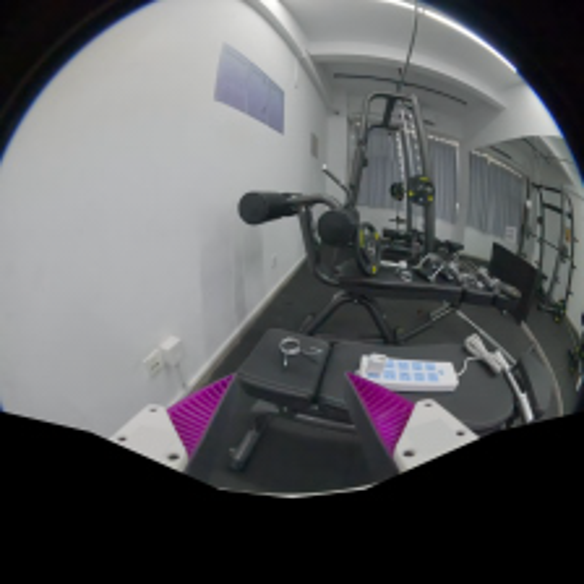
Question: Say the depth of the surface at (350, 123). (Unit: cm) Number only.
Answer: 309.7

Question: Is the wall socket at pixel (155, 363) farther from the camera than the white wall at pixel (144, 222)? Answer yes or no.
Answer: Yes

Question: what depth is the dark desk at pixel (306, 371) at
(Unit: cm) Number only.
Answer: 61.0

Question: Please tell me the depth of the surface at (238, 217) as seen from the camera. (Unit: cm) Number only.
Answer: 126.4

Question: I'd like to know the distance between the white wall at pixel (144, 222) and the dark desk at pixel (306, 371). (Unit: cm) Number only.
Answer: 72.4

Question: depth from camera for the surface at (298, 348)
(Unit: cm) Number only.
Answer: 68.4

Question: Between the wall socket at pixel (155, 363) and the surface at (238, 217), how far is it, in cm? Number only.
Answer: 90.9

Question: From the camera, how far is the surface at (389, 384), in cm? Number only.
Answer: 51.5

